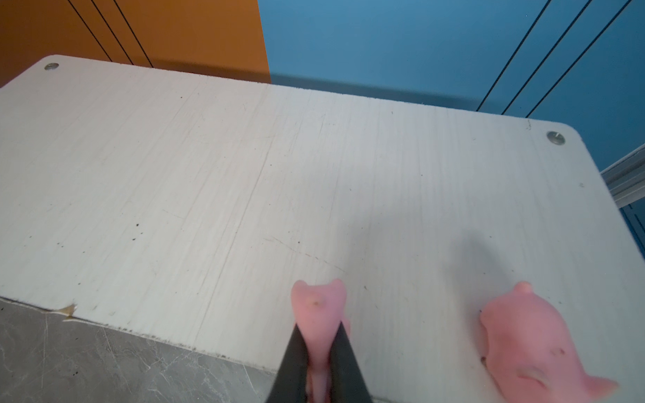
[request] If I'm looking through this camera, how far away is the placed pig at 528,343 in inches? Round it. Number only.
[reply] 4
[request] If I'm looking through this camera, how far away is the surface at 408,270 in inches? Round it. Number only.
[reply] 5
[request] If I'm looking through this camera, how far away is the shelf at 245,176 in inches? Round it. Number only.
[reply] 6
